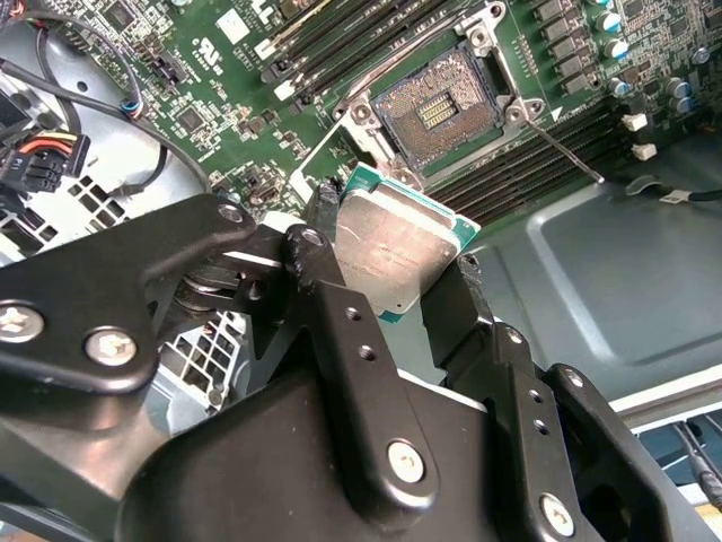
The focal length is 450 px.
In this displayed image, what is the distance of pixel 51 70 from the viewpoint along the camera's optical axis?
25.0 cm

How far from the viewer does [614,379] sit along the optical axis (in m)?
0.18

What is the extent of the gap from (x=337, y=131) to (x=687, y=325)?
0.646 feet

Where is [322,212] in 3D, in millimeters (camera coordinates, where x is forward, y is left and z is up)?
(135, 11, 17)

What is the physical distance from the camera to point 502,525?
0.220 ft

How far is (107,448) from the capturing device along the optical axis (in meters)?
0.06

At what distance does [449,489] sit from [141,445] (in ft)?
0.15

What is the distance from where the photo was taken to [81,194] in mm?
272

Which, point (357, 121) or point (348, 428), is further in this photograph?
point (357, 121)

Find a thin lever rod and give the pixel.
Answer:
(564, 153)

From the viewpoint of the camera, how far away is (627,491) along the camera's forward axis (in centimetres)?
8.8

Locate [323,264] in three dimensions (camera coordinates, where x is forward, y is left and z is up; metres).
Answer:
(0.109, 0.009, 0.001)

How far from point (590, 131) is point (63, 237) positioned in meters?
0.30

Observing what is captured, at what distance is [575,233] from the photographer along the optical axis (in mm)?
262

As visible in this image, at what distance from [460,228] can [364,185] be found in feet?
0.11

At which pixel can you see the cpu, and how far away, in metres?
(395, 242), 0.147 metres

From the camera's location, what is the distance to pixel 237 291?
0.378 ft

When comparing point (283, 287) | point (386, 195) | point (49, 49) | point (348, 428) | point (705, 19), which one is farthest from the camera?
point (49, 49)

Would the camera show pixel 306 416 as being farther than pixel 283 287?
No
